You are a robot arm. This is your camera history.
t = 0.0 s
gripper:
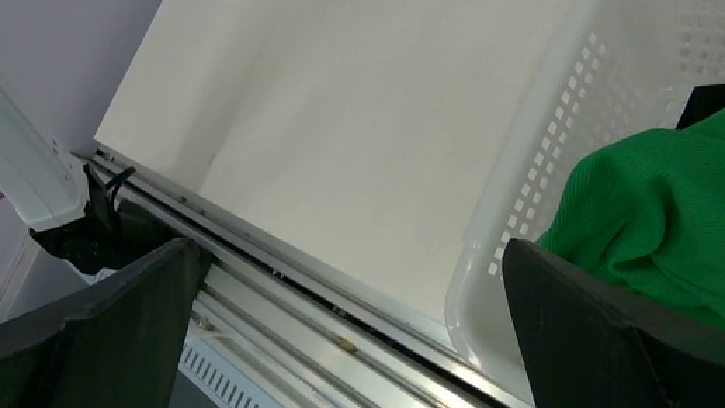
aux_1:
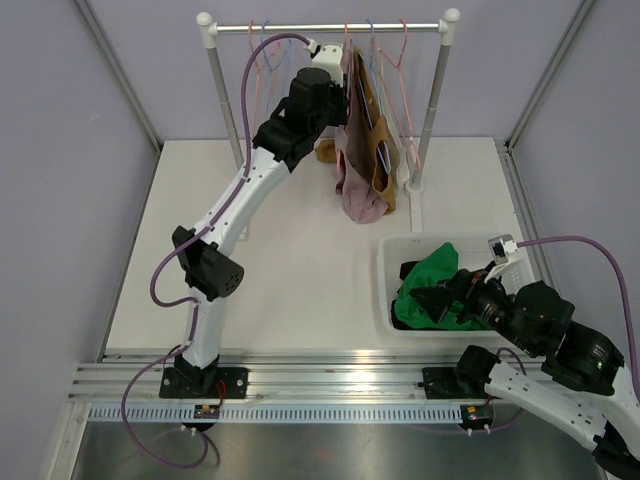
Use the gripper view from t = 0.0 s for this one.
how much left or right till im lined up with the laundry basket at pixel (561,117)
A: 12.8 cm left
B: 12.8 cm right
B
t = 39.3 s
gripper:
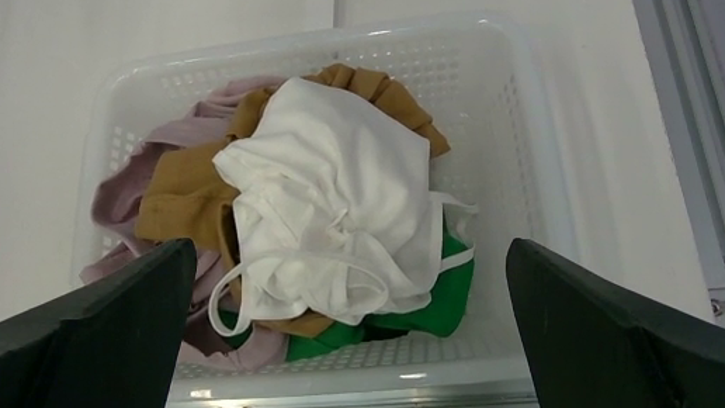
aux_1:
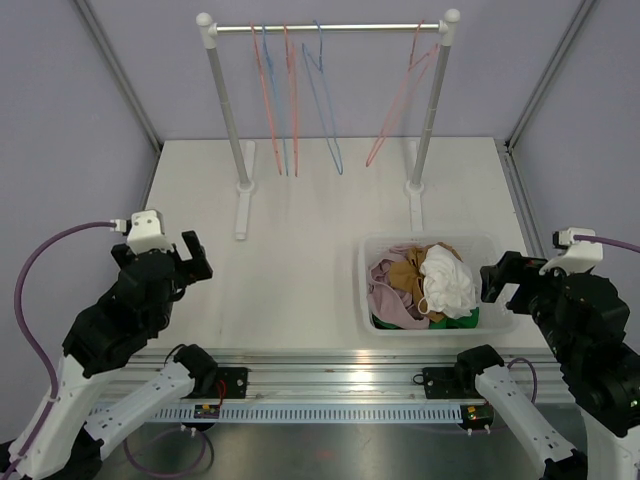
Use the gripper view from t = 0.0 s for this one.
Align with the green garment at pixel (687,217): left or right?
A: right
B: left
A
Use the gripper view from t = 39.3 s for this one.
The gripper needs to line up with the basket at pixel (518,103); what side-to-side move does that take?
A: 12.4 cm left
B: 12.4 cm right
B
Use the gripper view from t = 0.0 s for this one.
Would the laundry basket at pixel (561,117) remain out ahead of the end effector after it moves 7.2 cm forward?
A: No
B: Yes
B
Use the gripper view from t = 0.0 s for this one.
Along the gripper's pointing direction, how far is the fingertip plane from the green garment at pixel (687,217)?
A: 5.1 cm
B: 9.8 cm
A
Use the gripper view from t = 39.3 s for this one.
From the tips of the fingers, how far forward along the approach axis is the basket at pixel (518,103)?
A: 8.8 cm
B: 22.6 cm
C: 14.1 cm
B
